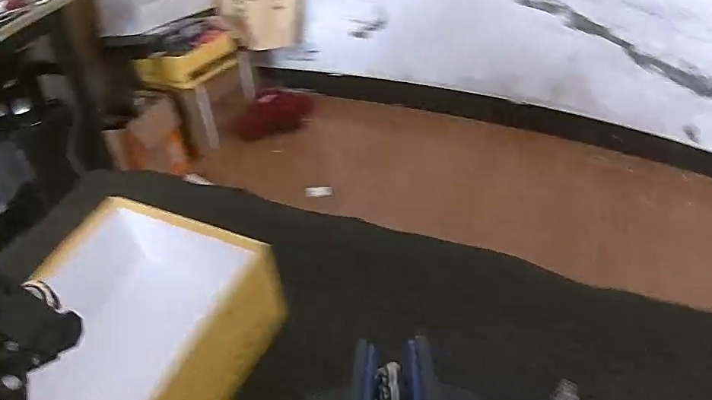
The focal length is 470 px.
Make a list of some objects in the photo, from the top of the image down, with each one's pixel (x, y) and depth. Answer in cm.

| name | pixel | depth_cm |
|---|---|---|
| cardboard box | [218, 96] | 147.9 |
| red cloth | [273, 111] | 158.0 |
| cardboard box | [153, 140] | 126.9 |

